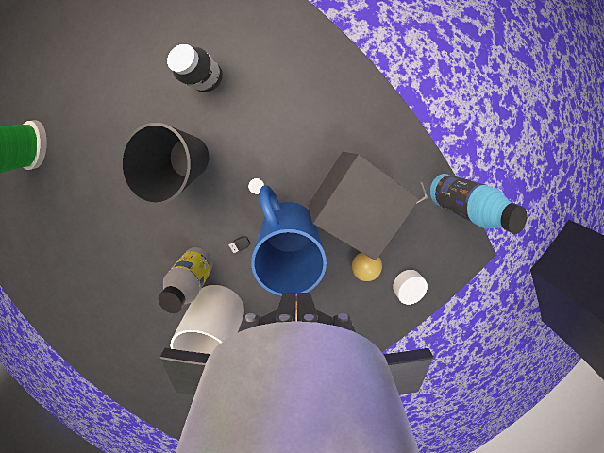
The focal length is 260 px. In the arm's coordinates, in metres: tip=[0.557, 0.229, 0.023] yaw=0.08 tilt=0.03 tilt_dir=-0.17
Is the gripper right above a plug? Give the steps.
Plug: pixel (240, 243)
Where the gripper would land: (293, 232)
Error right in the image ≈ -0.072 m
Error up in the image ≈ -0.053 m
Image right, in the arm's axes = (cos(yaw), sin(yaw)) = (cos(0.08), sin(0.08)) = (0.997, 0.080)
Image up, in the arm's axes = (-sin(yaw), cos(yaw)) = (-0.080, 0.997)
Move = error right × image right + error up × image up = -0.072 × (0.997, 0.080) + (-0.053) × (-0.080, 0.997) = (-0.068, -0.059) m
Goal = tip + move = (0.557, 0.229) + (-0.068, -0.059) = (0.489, 0.170) m
Distance to move = √((-0.068)² + (-0.059)²) = 0.090 m
Lined up (within 0.02 m)? 0.090 ≥ 0.02, so no
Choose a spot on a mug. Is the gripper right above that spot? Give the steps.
Mug: pixel (287, 250)
Where the gripper would land: (293, 232)
Error right in the image ≈ -0.007 m
Error up in the image ≈ -0.065 m
Image right, in the arm's axes = (cos(yaw), sin(yaw)) = (cos(0.08), sin(0.08)) = (0.997, 0.080)
Image up, in the arm's axes = (-sin(yaw), cos(yaw)) = (-0.080, 0.997)
Move = error right × image right + error up × image up = -0.007 × (0.997, 0.080) + (-0.065) × (-0.080, 0.997) = (-0.002, -0.065) m
Goal = tip + move = (0.557, 0.229) + (-0.002, -0.065) = (0.555, 0.164) m
Distance to move = √((-0.002)² + (-0.065)²) = 0.065 m
Lined up (within 0.02 m)? 0.065 ≥ 0.02, so no
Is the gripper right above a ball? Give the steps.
Ball: pixel (366, 267)
Where the gripper would land: (293, 232)
Error right in the image ≈ 0.097 m
Error up in the image ≈ -0.076 m
Image right, in the arm's axes = (cos(yaw), sin(yaw)) = (cos(0.08), sin(0.08)) = (0.997, 0.080)
Image up, in the arm's axes = (-sin(yaw), cos(yaw)) = (-0.080, 0.997)
Move = error right × image right + error up × image up = 0.097 × (0.997, 0.080) + (-0.076) × (-0.080, 0.997) = (0.103, -0.068) m
Goal = tip + move = (0.557, 0.229) + (0.103, -0.068) = (0.660, 0.161) m
Distance to move = √(0.103² + (-0.068)²) = 0.123 m
Lined up (within 0.02 m)? 0.123 ≥ 0.02, so no
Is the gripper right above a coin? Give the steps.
Coin: pixel (256, 185)
Where the gripper would land: (293, 232)
Error right in the image ≈ -0.047 m
Error up in the image ≈ 0.026 m
Image right, in the arm's axes = (cos(yaw), sin(yaw)) = (cos(0.08), sin(0.08)) = (0.997, 0.080)
Image up, in the arm's axes = (-sin(yaw), cos(yaw)) = (-0.080, 0.997)
Move = error right × image right + error up × image up = -0.047 × (0.997, 0.080) + 0.026 × (-0.080, 0.997) = (-0.049, 0.022) m
Goal = tip + move = (0.557, 0.229) + (-0.049, 0.022) = (0.508, 0.251) m
Distance to move = √((-0.049)² + 0.022²) = 0.054 m
Lined up (within 0.02 m)? 0.054 ≥ 0.02, so no
